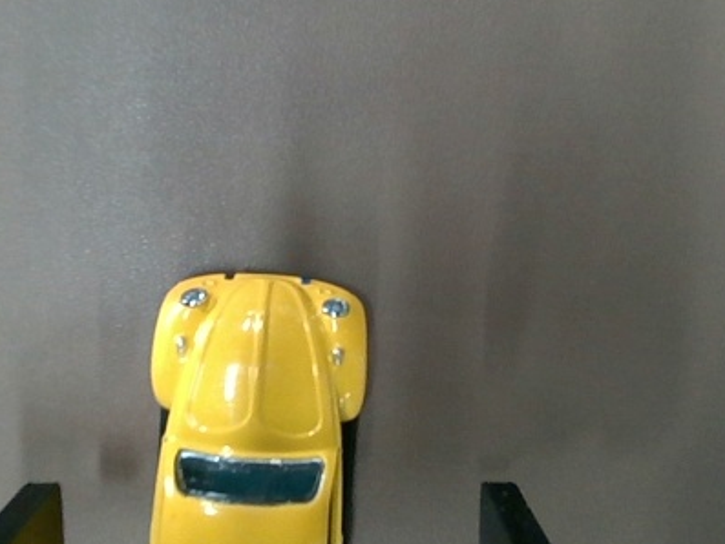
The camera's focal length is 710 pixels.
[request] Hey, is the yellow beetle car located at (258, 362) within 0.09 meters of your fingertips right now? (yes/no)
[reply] Yes.
